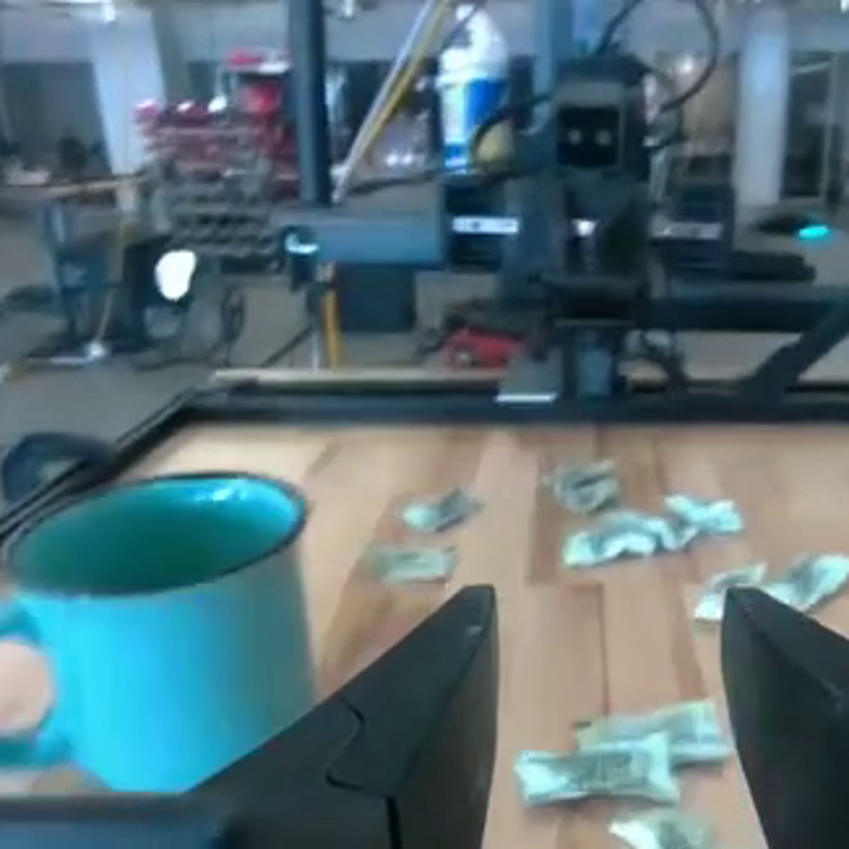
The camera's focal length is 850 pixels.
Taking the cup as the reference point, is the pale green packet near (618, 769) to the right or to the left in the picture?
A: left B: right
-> B
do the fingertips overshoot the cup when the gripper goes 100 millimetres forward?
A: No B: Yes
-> A
